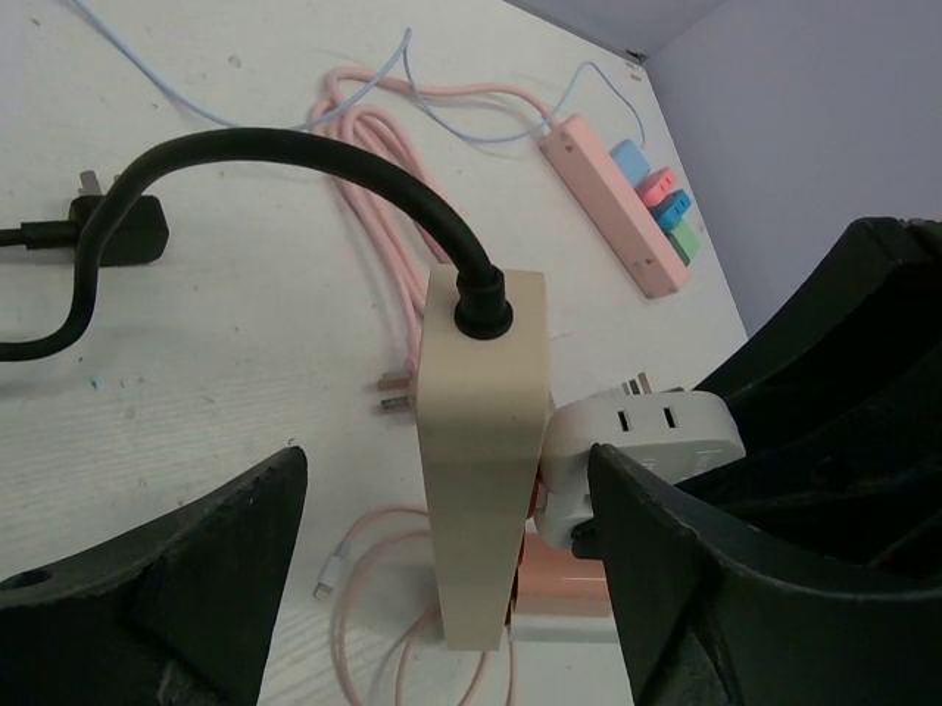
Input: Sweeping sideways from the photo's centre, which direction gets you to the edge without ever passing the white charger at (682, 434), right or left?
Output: left
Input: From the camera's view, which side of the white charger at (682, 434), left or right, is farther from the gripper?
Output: right
